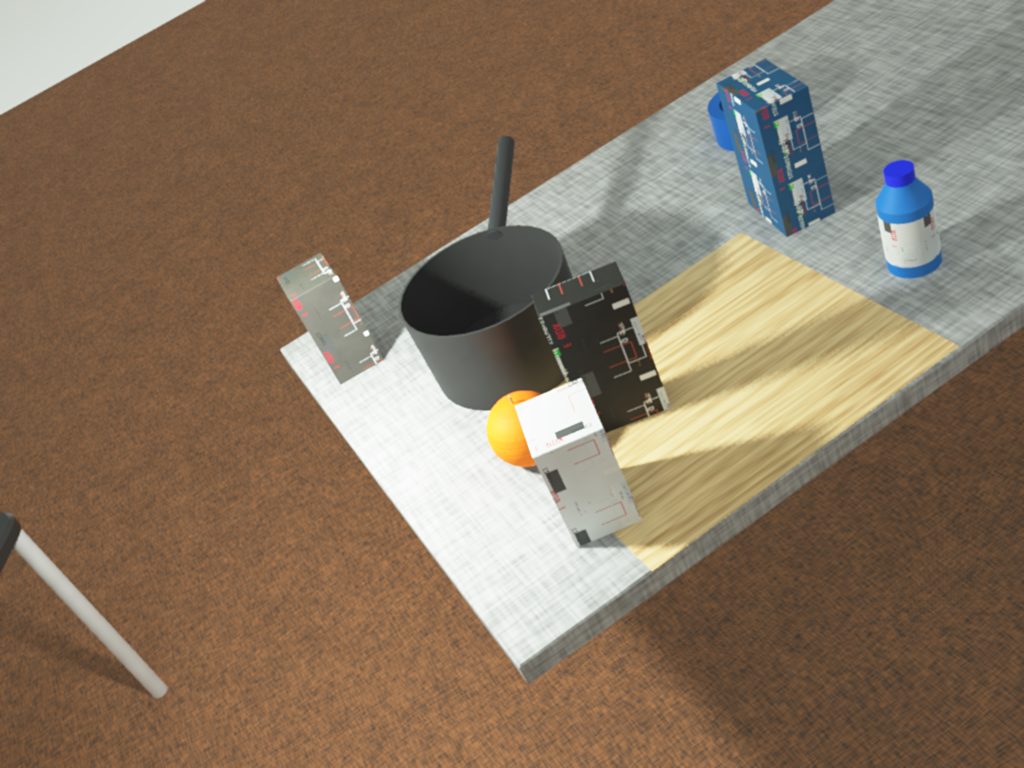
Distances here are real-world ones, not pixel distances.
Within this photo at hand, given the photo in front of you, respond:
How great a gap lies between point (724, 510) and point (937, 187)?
0.515 metres

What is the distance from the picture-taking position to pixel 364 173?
330.1 centimetres

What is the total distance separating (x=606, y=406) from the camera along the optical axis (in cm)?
120.7

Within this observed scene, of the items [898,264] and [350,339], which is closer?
[898,264]

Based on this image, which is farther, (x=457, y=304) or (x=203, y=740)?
(x=203, y=740)

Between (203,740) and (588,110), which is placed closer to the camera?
(203,740)

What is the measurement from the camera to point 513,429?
118.4 centimetres

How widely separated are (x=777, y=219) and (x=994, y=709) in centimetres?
69.6

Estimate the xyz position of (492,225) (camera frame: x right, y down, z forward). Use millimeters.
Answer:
(-23, -190, 1397)

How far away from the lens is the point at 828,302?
1259 mm

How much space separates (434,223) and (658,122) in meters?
1.330

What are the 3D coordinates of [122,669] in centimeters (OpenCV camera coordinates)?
(-71.3, 52.2, 212.9)

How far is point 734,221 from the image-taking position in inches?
56.38

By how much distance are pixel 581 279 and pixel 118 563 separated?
61.73 inches

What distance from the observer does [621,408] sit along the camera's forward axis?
1.212 m

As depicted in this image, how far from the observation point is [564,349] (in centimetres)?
115.5

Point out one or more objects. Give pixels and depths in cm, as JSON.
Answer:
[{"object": "box", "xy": [602, 345], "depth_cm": 116.0}]

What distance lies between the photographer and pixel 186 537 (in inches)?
92.57
